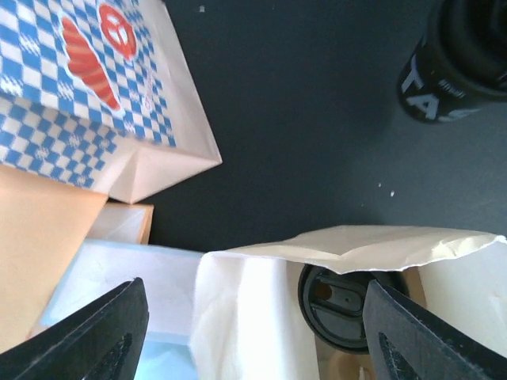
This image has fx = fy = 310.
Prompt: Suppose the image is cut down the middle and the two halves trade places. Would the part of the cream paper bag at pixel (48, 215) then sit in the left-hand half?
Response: no

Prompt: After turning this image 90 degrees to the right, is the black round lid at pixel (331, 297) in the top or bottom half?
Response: bottom

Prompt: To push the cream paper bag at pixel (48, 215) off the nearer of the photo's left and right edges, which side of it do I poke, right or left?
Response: right

